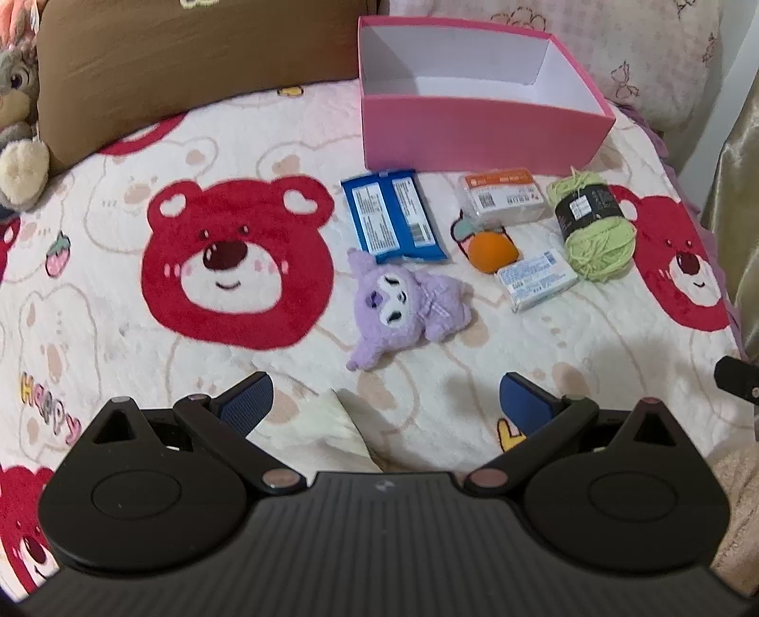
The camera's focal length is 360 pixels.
Query: To avoid crossing, the arm entering from the image's right edge should take which object, the blue foil snack packet near (394,215) or the white-blue wrapped bar?
A: the blue foil snack packet
B: the white-blue wrapped bar
Result: B
Query: Reading across the image the way English is read, which one comes earlier, the white-blue wrapped bar or the blue foil snack packet near (394,215)?
A: the blue foil snack packet
B: the white-blue wrapped bar
Result: A
